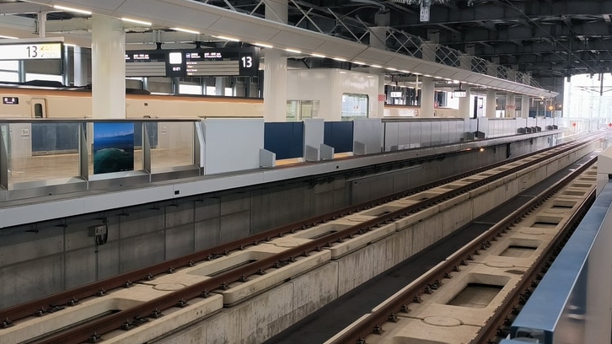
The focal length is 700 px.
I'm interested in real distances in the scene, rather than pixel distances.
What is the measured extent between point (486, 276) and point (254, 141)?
593cm

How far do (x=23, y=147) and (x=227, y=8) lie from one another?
1297 cm

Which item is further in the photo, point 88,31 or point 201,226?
point 88,31

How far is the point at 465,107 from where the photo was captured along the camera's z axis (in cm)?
4604

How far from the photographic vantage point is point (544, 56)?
48.1 metres

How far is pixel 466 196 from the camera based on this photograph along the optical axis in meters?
18.6

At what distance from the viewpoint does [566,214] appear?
17738 millimetres

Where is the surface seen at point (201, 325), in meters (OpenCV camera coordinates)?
(-1.24, 1.81, 8.14)

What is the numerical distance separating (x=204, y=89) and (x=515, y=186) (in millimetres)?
26947

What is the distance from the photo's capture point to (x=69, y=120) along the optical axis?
10.2 meters

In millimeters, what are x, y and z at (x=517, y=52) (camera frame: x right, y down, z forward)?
(12145, -6917, 41789)

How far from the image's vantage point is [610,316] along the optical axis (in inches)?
160

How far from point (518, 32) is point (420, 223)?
67.3 ft

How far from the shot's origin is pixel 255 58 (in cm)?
2546

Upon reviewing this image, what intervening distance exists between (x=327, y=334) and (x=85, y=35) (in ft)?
50.4

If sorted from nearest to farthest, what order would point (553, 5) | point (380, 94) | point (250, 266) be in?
point (250, 266) → point (553, 5) → point (380, 94)

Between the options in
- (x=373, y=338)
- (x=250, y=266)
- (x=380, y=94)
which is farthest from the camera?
(x=380, y=94)

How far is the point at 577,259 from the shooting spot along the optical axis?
2.37 m

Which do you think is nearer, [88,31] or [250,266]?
[250,266]

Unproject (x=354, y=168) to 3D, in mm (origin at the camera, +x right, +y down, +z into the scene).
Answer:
(1283, -101, 19034)

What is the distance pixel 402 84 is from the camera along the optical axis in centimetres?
4641

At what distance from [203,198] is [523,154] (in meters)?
32.4

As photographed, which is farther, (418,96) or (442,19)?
(418,96)
